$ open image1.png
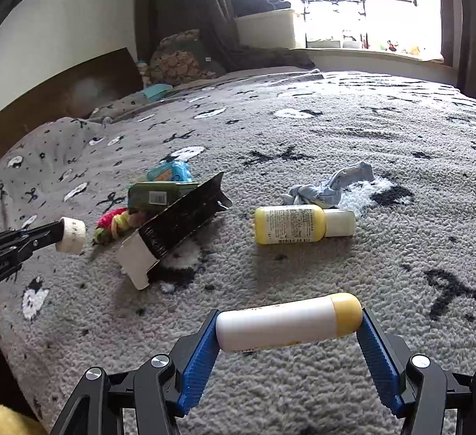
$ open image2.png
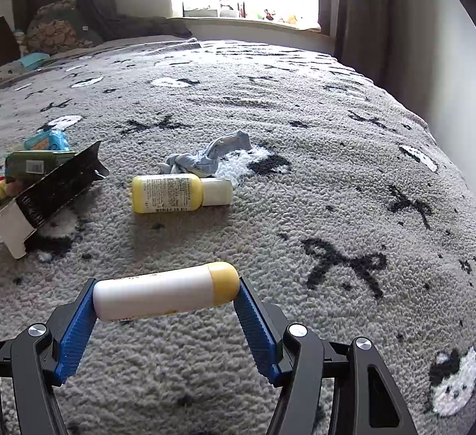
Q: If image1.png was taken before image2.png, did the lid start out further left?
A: no
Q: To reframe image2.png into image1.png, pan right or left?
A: left
